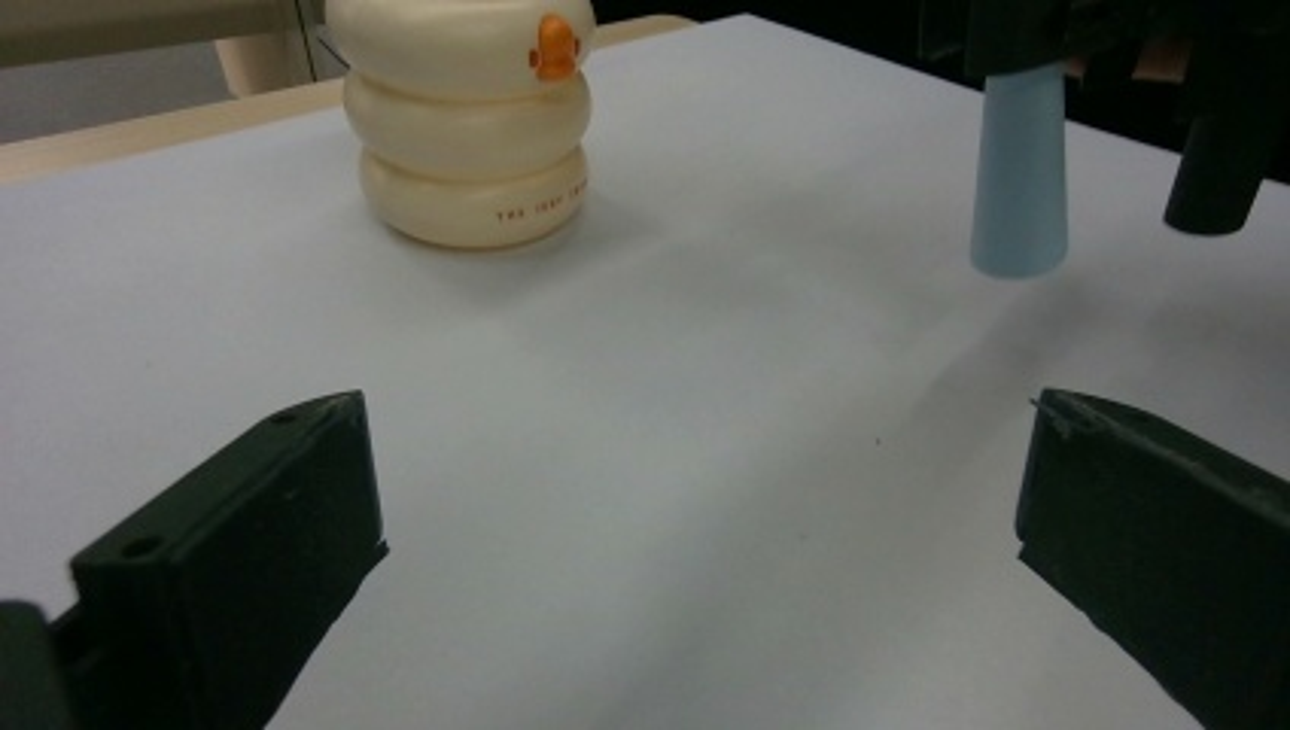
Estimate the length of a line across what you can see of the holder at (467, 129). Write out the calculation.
Actual size ~ 9.4 cm
Opposite edges: (351, 124), (588, 124)
Size in pixels = 588 - 351 = 237 px
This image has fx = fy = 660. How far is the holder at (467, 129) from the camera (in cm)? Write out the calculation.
Distance = focal length * actual size / size in pixels = 660 * 9.4 / 237 = 26.2 cm
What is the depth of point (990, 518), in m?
0.207
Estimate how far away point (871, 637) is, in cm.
17.3
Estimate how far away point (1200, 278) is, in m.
0.334
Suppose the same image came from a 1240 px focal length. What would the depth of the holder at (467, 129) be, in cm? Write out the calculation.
Distance = focal length * actual size / size in pixels = 1240 * 9.4 / 237 = 49.2 cm
